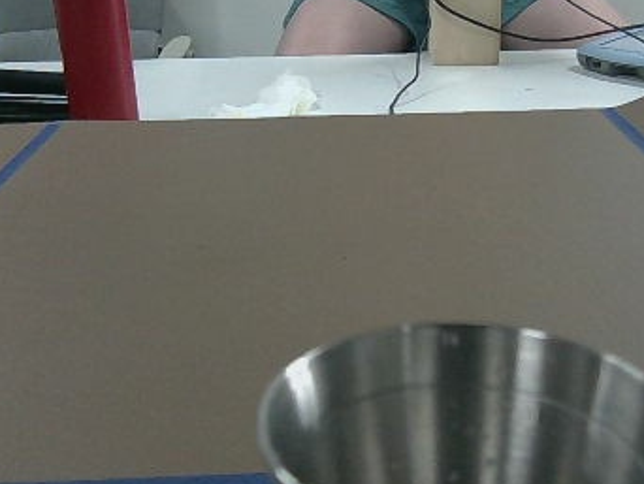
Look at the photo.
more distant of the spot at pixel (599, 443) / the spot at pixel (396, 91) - the spot at pixel (396, 91)
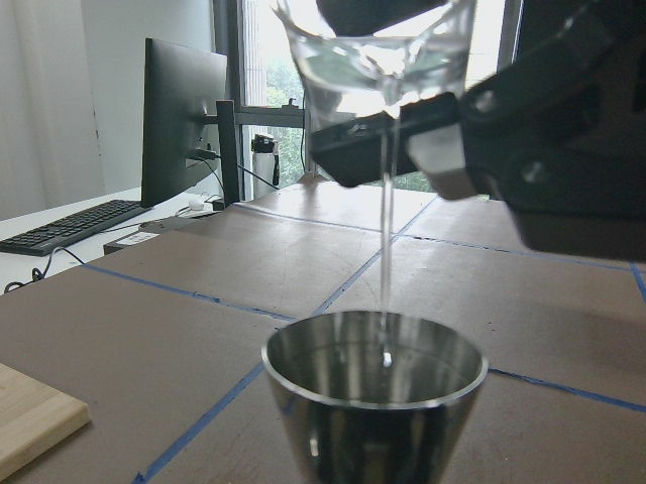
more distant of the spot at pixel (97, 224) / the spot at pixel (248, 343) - the spot at pixel (97, 224)
